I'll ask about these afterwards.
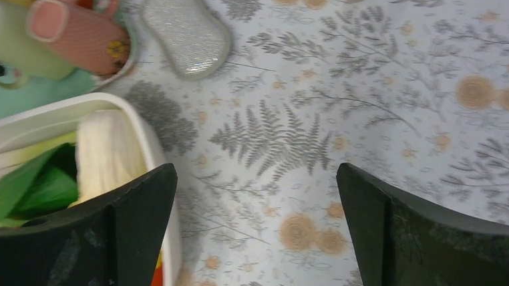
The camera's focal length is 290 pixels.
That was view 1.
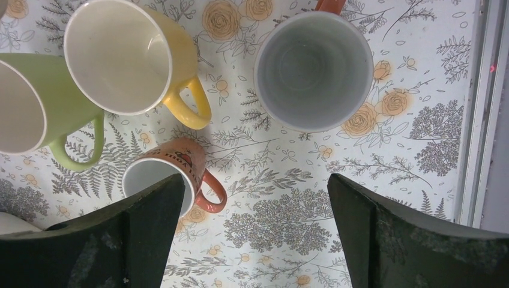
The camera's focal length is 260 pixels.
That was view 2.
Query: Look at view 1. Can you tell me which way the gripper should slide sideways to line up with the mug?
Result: left
